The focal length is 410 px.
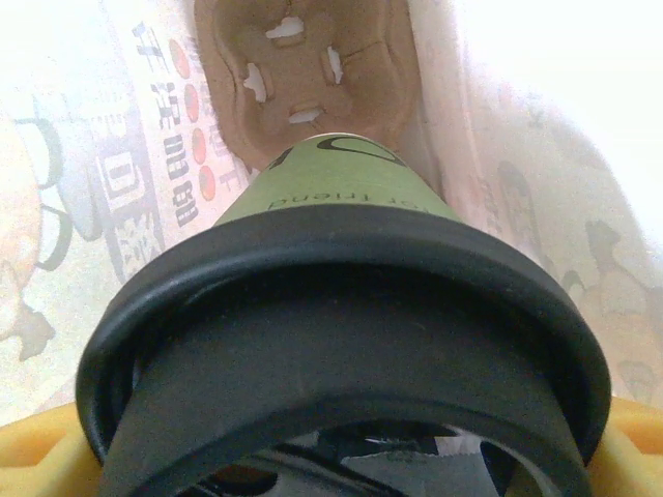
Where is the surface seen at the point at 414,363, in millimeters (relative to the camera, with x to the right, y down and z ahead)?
(10, 14, 50)

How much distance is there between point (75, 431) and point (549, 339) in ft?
0.259

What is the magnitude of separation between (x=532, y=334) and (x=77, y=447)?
7.4 cm

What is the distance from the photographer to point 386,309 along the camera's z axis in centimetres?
5.5

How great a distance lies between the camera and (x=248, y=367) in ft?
0.166

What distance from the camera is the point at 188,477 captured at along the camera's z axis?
47 mm

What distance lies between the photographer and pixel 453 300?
6.0cm

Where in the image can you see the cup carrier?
[306, 66]

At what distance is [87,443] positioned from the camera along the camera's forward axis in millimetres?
67

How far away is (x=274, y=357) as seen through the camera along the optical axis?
0.050 m

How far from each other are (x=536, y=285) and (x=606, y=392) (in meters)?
0.025

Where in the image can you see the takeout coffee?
[332, 191]

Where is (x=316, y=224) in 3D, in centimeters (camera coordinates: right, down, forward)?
(-0.3, -0.3, 5.7)

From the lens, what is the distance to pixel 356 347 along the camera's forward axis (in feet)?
0.164

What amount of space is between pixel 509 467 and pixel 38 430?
7.8 cm

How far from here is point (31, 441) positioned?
0.225ft
